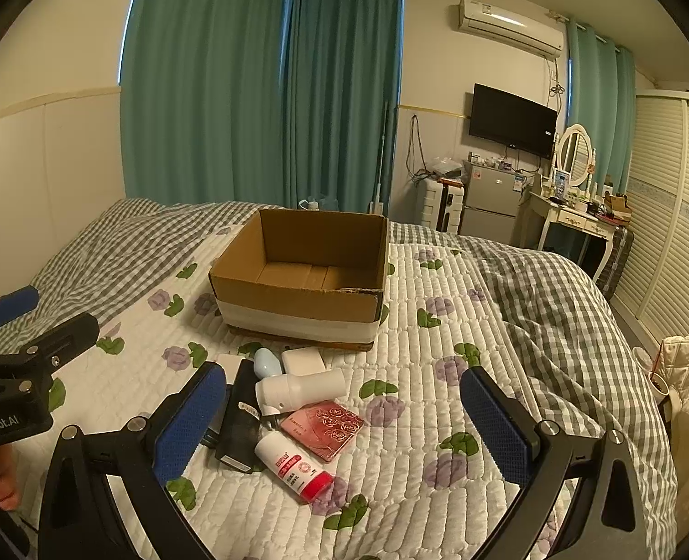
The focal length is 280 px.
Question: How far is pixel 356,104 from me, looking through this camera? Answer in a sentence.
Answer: From the lens, pixel 356,104 is about 1947 millimetres away.

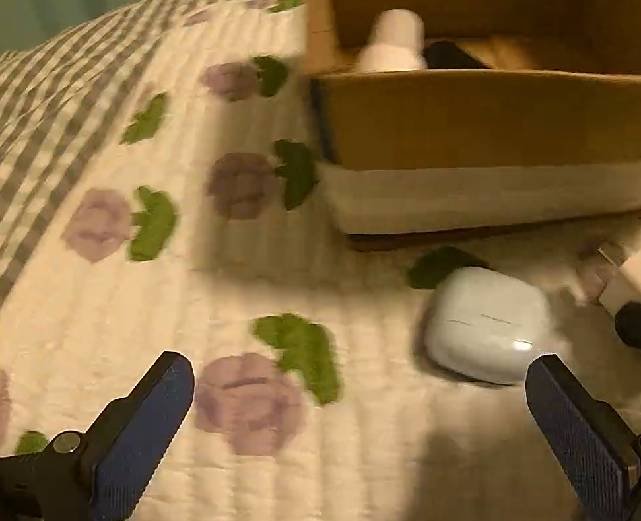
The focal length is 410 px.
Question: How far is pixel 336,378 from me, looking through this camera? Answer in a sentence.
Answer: From the lens, pixel 336,378 is about 157 millimetres away.

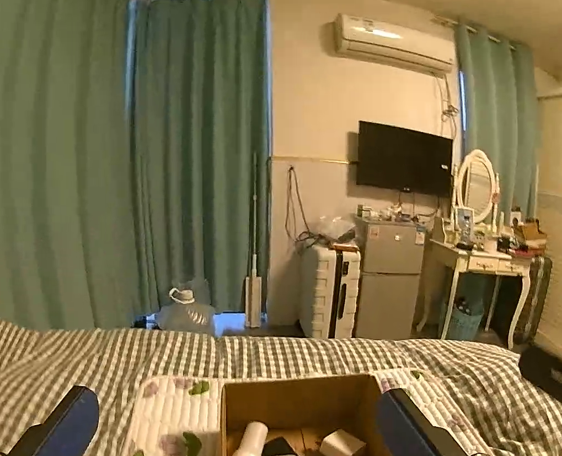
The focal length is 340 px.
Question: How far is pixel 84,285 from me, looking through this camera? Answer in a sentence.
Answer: From the lens, pixel 84,285 is about 1401 millimetres away.

